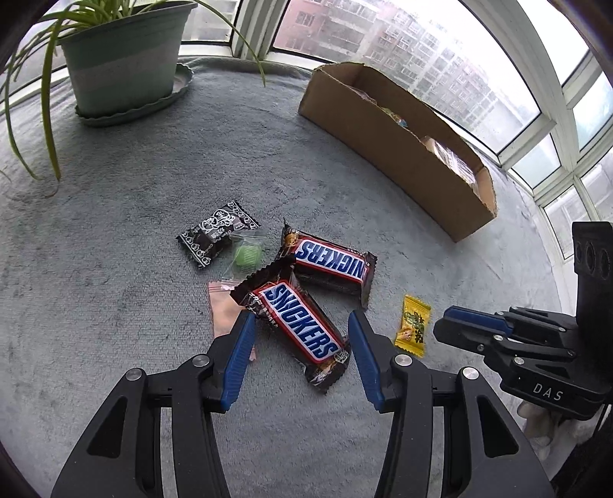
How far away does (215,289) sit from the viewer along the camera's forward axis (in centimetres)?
13.0

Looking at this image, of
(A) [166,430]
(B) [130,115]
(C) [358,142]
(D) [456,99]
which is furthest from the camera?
(D) [456,99]

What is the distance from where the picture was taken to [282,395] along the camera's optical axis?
0.12m

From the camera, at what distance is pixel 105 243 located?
11.5cm

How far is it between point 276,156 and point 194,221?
0.10 metres

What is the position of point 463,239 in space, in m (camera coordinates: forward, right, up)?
(0.251, 0.206, 0.020)

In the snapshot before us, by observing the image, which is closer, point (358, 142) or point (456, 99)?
point (358, 142)

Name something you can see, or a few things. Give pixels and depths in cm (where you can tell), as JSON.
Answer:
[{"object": "potted spider plant", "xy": [122, 57]}, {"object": "green candy", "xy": [249, 254], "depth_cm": 13.7}, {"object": "pink packet", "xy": [224, 313], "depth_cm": 12.6}, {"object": "black packet", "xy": [217, 231], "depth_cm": 13.7}]

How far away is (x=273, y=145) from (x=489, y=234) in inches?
13.81

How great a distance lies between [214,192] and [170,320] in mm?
94

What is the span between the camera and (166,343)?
0.11 meters

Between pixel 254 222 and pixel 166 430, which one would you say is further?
pixel 254 222

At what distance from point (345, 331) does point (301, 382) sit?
45 millimetres

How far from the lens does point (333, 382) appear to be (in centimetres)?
12.7

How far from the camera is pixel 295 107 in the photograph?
0.25 metres

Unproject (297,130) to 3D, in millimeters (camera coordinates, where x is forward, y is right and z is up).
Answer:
(222, -5, 129)

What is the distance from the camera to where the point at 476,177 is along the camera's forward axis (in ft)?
0.92

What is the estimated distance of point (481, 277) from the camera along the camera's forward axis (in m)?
0.23
